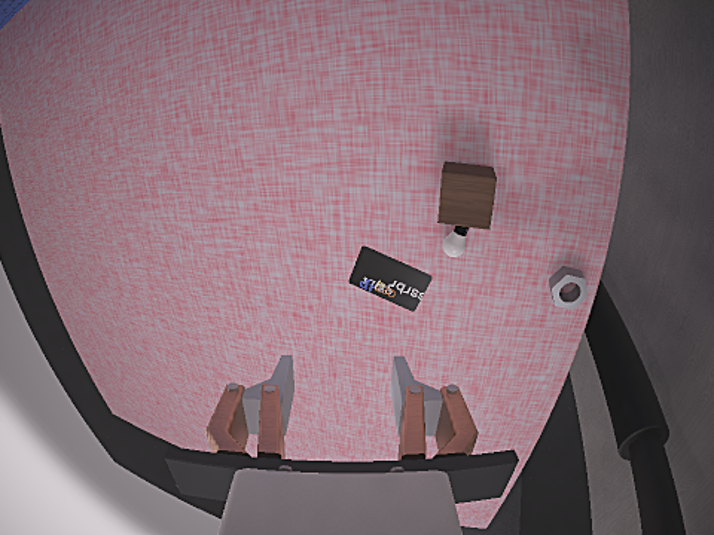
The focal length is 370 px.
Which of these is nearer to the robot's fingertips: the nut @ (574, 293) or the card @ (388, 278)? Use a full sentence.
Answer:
For the nut @ (574, 293) versus the card @ (388, 278), the item nearer the tool tip is the card.
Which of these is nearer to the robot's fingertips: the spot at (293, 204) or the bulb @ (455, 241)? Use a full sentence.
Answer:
For the spot at (293, 204) versus the bulb @ (455, 241), the item nearer the tool tip is the bulb @ (455, 241).
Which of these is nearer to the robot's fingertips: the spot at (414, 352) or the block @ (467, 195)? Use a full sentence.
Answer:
For the spot at (414, 352) versus the block @ (467, 195), the item nearer the tool tip is the block @ (467, 195).
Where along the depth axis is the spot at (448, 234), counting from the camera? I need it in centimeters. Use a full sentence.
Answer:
From the look of it, the spot at (448, 234) is 36.8 centimetres from the camera.
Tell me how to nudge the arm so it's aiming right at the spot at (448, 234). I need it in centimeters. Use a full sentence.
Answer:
Aligning the claw with the spot at (448, 234) in the end effector's frame takes 10.9 centimetres right and 0.9 centimetres up.
